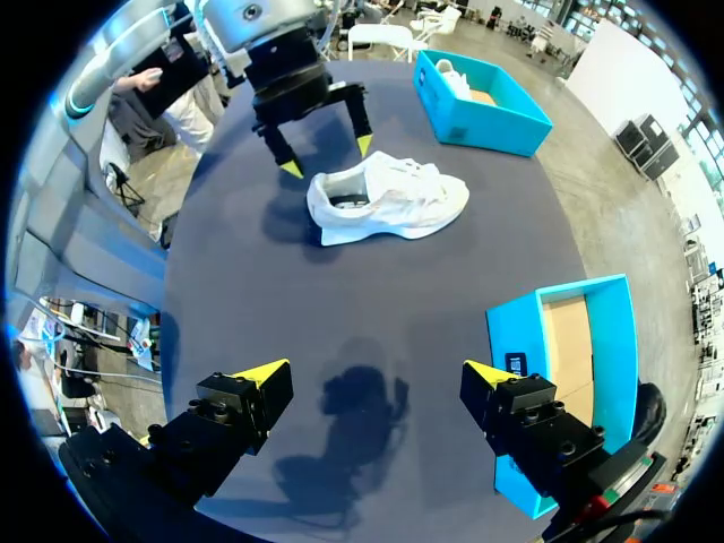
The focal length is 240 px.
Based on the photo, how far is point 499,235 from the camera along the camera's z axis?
43.4cm

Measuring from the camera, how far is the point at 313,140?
0.483m

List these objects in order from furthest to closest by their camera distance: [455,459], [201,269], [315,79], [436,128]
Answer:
[436,128], [201,269], [455,459], [315,79]

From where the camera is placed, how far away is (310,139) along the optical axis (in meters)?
0.484

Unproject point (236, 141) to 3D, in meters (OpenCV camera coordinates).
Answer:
(-0.378, -0.365, 0.480)

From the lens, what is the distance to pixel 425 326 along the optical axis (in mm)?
373

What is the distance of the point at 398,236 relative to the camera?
1.366 ft

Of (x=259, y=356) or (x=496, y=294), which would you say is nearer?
(x=259, y=356)

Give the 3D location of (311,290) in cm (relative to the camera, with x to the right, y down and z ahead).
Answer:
(-10.8, 2.0, 37.9)

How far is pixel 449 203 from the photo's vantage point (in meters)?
0.380

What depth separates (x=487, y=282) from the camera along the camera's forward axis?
1.319 ft

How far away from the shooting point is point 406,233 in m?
0.402

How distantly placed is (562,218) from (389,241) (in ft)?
1.564

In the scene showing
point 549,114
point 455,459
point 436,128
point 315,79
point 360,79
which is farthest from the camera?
point 549,114

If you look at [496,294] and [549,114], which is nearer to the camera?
[496,294]

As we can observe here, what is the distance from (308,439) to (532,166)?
82.1cm

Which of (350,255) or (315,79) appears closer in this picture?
(315,79)

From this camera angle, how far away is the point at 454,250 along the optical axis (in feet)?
1.366

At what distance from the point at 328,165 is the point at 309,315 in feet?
1.022

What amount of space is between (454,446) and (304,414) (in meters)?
0.252

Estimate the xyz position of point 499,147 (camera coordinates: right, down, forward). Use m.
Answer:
(0.321, -0.345, 0.502)

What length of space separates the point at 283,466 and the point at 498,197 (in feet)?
2.238

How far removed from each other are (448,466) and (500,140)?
0.725 meters
